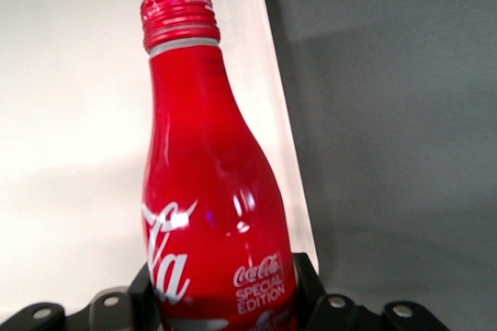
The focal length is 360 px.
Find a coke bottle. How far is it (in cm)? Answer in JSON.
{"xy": [220, 257], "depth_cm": 10.8}
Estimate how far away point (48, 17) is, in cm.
25.0
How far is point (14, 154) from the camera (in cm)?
27.6
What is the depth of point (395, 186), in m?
0.218
